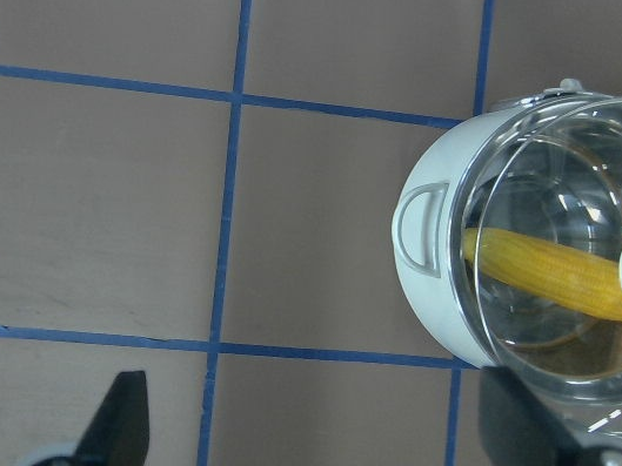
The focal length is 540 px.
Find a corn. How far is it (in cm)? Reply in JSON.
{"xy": [570, 277], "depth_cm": 46.2}
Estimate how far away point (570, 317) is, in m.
0.50
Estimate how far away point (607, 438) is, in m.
0.55
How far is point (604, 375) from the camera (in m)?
0.43
